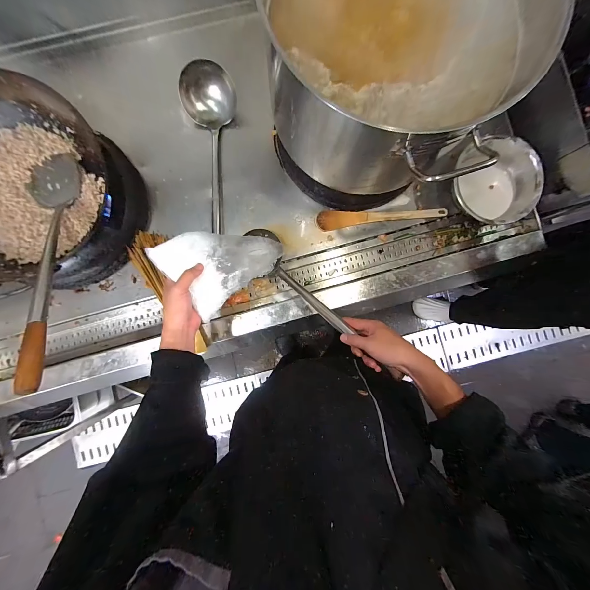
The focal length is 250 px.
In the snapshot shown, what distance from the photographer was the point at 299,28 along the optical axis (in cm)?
38.9

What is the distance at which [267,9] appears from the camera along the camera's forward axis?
397 mm

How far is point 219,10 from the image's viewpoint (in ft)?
2.052

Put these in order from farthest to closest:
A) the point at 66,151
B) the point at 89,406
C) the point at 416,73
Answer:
the point at 89,406, the point at 66,151, the point at 416,73

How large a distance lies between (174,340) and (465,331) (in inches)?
58.67

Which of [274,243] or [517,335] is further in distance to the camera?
[517,335]

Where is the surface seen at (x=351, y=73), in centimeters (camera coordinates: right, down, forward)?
(8.9, -34.6, 39.6)

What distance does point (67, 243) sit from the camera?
53.7 cm

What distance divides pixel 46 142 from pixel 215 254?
0.460 meters

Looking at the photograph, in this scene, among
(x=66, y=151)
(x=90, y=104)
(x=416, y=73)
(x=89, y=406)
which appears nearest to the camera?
(x=416, y=73)

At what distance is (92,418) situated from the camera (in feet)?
3.530

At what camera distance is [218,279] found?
1.507 feet

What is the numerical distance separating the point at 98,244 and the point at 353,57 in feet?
1.987

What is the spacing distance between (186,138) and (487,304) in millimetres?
1315

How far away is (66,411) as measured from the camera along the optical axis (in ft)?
3.331

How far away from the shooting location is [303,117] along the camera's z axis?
1.468ft

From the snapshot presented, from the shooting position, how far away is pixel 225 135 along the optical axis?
0.659 m

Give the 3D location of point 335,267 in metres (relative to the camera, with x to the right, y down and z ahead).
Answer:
(0.109, -0.074, 0.683)

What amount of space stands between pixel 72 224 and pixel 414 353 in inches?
28.40

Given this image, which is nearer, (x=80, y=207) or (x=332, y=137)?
(x=332, y=137)

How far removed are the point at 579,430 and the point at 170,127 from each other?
8.076 feet

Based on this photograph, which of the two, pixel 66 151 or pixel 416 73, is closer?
pixel 416 73

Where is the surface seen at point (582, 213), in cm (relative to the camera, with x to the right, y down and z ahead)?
(122.3, -34.7, 108.0)
